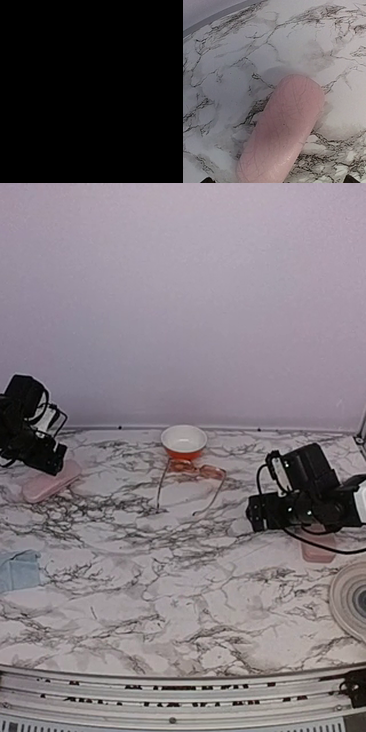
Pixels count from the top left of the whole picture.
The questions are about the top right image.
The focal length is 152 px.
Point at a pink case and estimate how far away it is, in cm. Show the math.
Pixel: (281, 132)
Opposite edges: (256, 122), (303, 147)
Apparent span = sqrt((303 - 256)^2 + (147 - 122)^2) = 53 px
True span: about 6.0 cm
Distance = focal length * true span / apparent span = 152 * 6.0 / 53 = 17.2 cm
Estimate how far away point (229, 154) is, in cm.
21.1
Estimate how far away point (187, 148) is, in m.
0.225
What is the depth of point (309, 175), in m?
0.190
